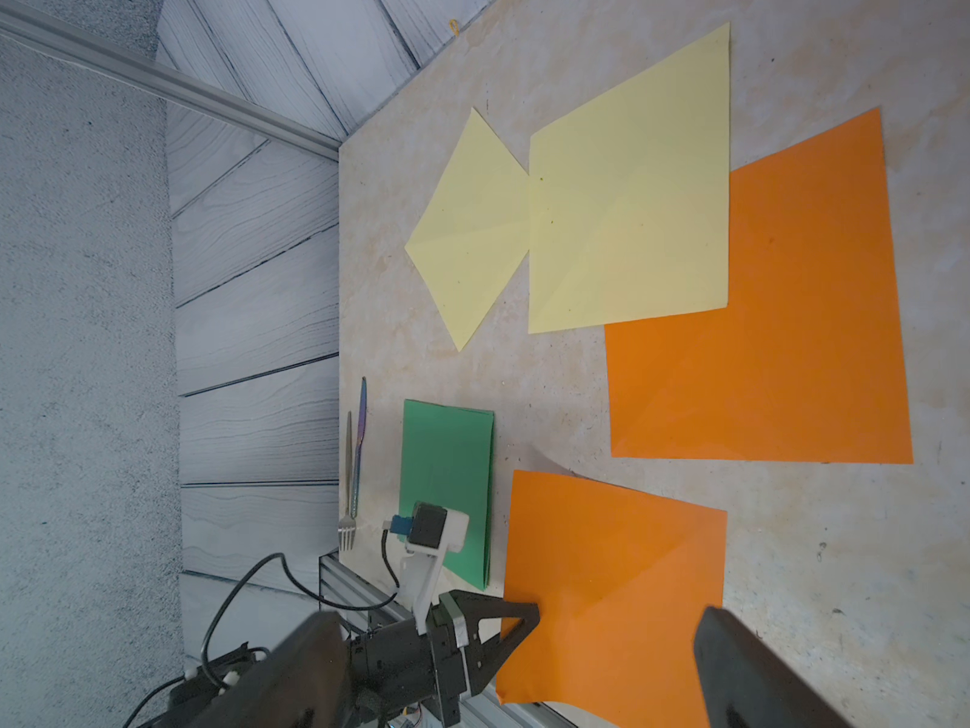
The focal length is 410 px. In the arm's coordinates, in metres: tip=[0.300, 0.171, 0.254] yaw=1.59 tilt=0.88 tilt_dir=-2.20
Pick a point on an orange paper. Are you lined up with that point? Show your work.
Orange paper: at (775, 377)
Spot straight below the gripper: (780, 472)
Error right in the image ≈ -0.002 m
Error up in the image ≈ 0.058 m
Image right, in the arm's axes = (cos(yaw), sin(yaw)) = (cos(1.59), sin(1.59)) = (-0.019, 1.000)
Image up, in the arm's axes = (-sin(yaw), cos(yaw)) = (-1.000, -0.019)
Move = error right × image right + error up × image up = -0.002 × (-0.019, 1.000) + 0.058 × (-1.000, -0.019) = (-0.058, -0.003) m
Goal = tip + move = (0.300, 0.171) + (-0.058, -0.003) = (0.242, 0.168) m
Distance to move = √((-0.058)² + (-0.003)²) = 0.058 m
Lined up (within 0.02 m)? 0.058 ≥ 0.02, so no
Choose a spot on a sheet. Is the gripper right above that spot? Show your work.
Sheet: at (629, 162)
Spot straight below the gripper: (780, 472)
Error right in the image ≈ -0.107 m
Error up in the image ≈ 0.229 m
Image right, in the arm's axes = (cos(yaw), sin(yaw)) = (cos(1.59), sin(1.59)) = (-0.019, 1.000)
Image up, in the arm's axes = (-sin(yaw), cos(yaw)) = (-1.000, -0.019)
Move = error right × image right + error up × image up = -0.107 × (-0.019, 1.000) + 0.229 × (-1.000, -0.019) = (-0.227, -0.111) m
Goal = tip + move = (0.300, 0.171) + (-0.227, -0.111) = (0.073, 0.060) m
Distance to move = √((-0.227)² + (-0.111)²) = 0.253 m
Lined up (within 0.02 m)? 0.253 ≥ 0.02, so no
